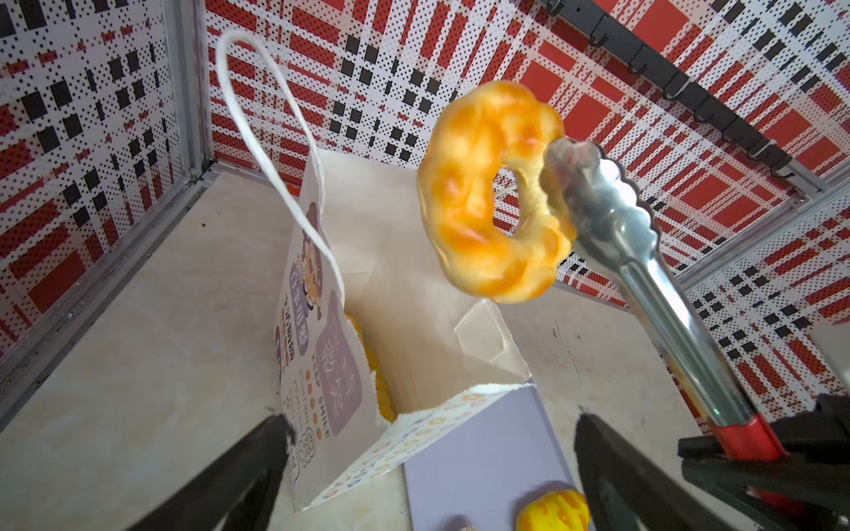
Operator: Am I, at my fingertips, closer than 20 inches to the bag @ [438, 338]?
Robot: Yes
